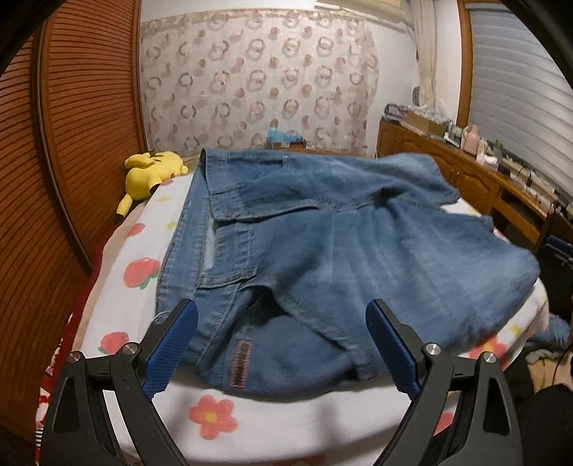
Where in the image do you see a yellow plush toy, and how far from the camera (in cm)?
(152,170), 78.8 cm

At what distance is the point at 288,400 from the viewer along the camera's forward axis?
0.12 m

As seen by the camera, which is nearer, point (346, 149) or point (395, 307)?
point (395, 307)

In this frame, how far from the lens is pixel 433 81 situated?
4.672 ft

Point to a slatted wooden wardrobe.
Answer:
(59, 150)

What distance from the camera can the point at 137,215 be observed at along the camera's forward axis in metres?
0.69

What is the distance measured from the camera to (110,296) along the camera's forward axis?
0.18 meters

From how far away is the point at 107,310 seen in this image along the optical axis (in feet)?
0.53

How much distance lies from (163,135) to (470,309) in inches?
89.96

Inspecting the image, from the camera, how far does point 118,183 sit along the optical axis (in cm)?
75.6

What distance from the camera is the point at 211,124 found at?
179.7 cm

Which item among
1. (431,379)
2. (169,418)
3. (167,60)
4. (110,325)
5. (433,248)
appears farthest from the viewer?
(167,60)

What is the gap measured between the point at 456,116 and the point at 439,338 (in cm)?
211.3

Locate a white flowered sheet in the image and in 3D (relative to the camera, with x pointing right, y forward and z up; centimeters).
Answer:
(220,417), at (-4.2, 10.7, -11.9)

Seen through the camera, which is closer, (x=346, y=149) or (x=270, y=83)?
(x=270, y=83)

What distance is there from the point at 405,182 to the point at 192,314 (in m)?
0.45

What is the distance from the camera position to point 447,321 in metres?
0.14

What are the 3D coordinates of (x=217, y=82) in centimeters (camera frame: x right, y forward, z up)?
(-58.2, 158.4, 129.8)

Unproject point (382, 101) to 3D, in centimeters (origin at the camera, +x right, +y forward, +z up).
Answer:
(94.8, 184.2, 130.4)

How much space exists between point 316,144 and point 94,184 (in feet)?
6.12
